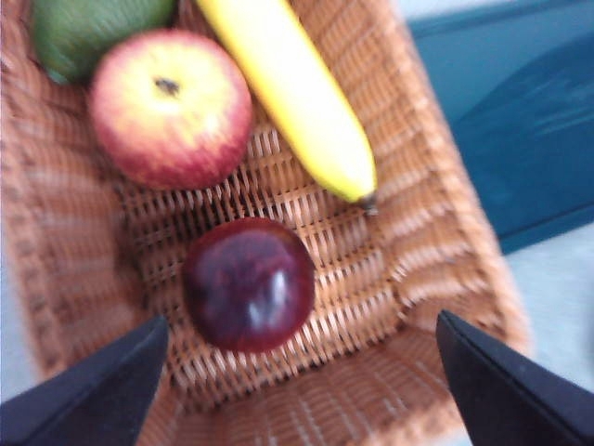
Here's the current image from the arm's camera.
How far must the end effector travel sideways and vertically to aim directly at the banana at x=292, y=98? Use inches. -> left by 0.3 inches, then up by 2.2 inches
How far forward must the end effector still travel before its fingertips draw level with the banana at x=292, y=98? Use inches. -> 4.3 inches
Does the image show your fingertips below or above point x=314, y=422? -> above
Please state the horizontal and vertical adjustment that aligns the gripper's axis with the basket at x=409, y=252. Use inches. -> right by 2.2 inches, then down by 0.8 inches
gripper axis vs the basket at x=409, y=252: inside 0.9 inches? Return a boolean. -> false
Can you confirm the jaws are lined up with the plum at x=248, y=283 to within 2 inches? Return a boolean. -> true
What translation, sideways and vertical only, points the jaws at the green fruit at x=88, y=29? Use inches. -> left by 3.8 inches, then up by 3.4 inches
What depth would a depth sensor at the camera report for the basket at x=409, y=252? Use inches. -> 8.8 inches
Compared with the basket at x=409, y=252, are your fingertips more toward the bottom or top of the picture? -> bottom
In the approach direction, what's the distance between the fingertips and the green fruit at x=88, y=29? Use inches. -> 4.0 inches
